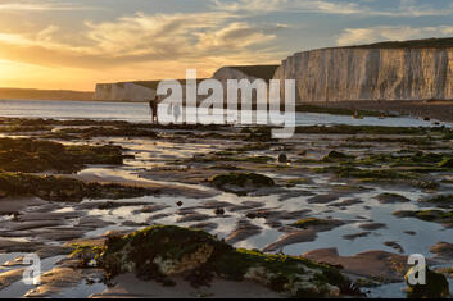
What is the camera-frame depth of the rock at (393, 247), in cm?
718.8
